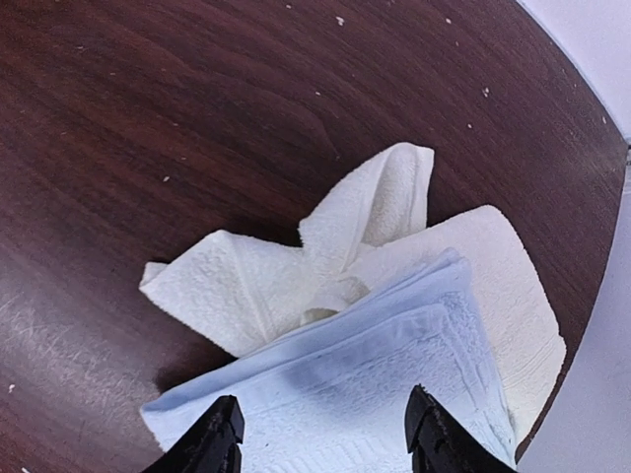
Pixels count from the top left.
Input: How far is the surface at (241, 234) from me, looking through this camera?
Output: roughly 16.1 centimetres
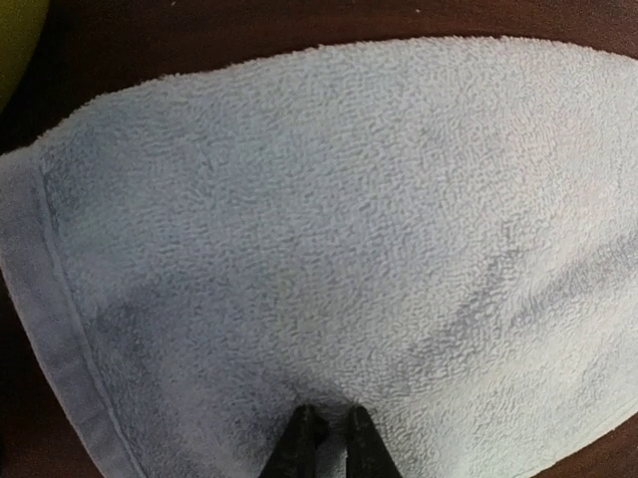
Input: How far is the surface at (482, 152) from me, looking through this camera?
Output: roughly 8.3 centimetres
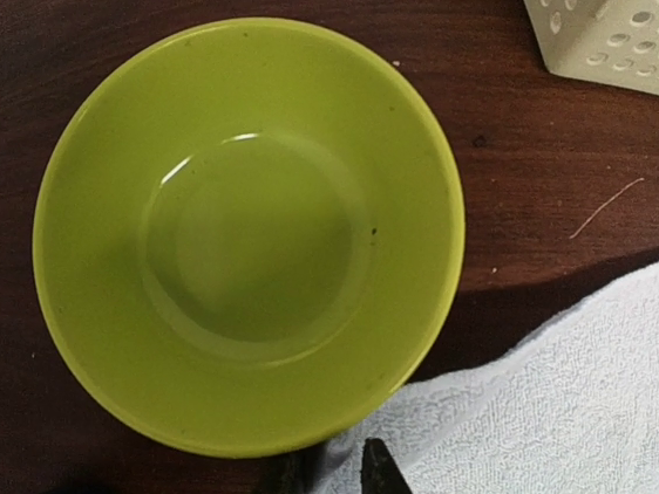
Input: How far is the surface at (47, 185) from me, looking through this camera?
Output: roughly 9.2 centimetres
